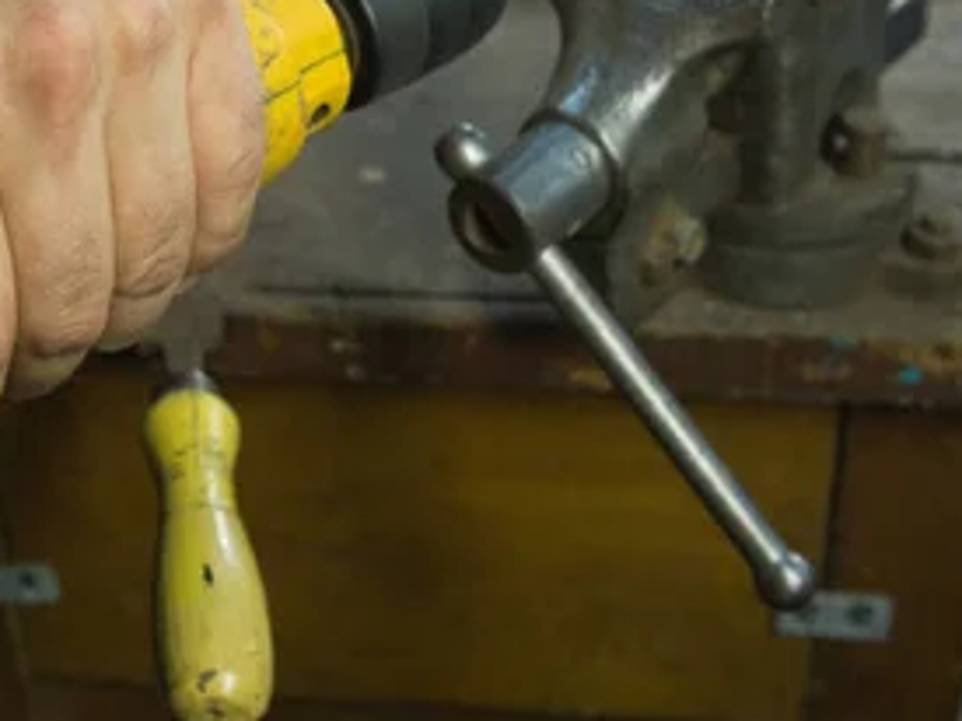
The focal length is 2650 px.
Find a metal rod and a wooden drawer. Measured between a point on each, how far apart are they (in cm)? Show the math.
Metal rod: at (676, 435), depth ≈ 88.2 cm
Wooden drawer: at (439, 551), depth ≈ 113.2 cm
Gap across the image ≈ 9.3 cm
Depth gap = 113.2 - 88.2 = 25.0 cm
Total distance = √(gap across the image² + depth gap²) = √(9.3² + 25.0²) = 26.7 cm
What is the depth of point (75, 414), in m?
1.128
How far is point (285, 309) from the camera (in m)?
1.055
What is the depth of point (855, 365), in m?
1.012
